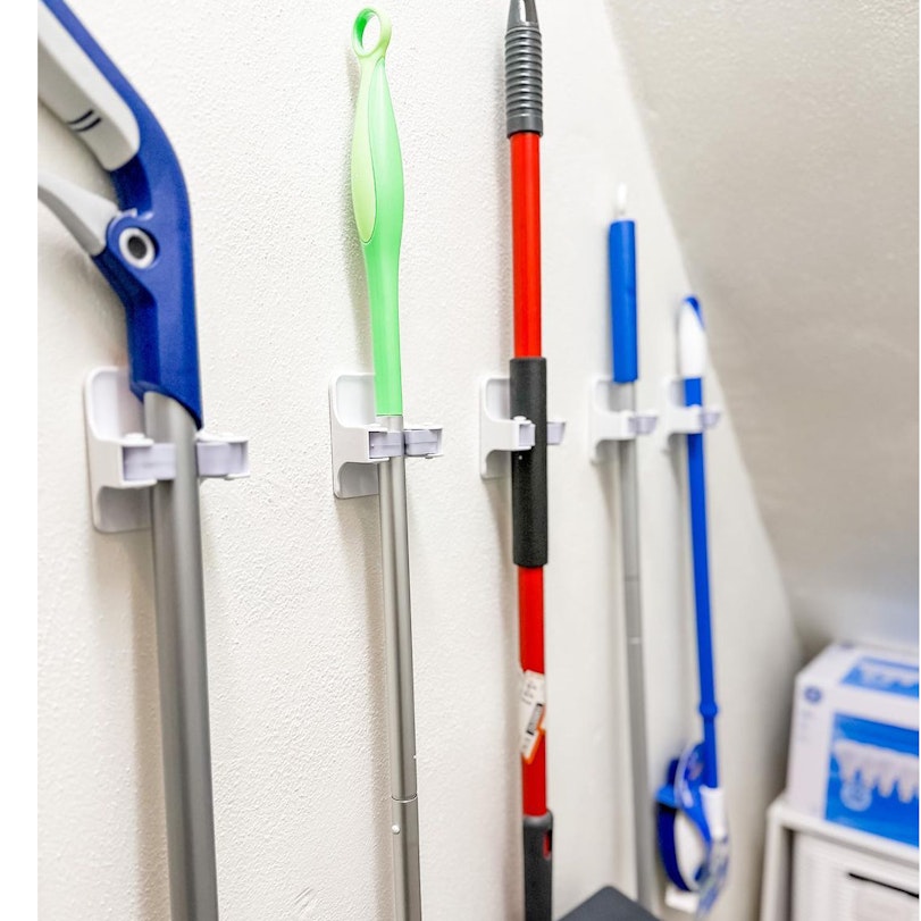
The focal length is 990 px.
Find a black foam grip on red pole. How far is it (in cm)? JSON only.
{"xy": [530, 465], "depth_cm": 69.3}
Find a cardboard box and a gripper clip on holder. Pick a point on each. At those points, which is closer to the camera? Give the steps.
Cardboard box: at (859, 742), depth ≈ 105.1 cm
Gripper clip on holder: at (368, 437), depth ≈ 58.3 cm
Compare the depths: 58.3 < 105.1
Answer: gripper clip on holder
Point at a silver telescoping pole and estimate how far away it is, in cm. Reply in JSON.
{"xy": [635, 663], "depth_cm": 86.0}
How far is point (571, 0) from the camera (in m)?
0.781
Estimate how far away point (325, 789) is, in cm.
59.8
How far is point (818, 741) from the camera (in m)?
1.081
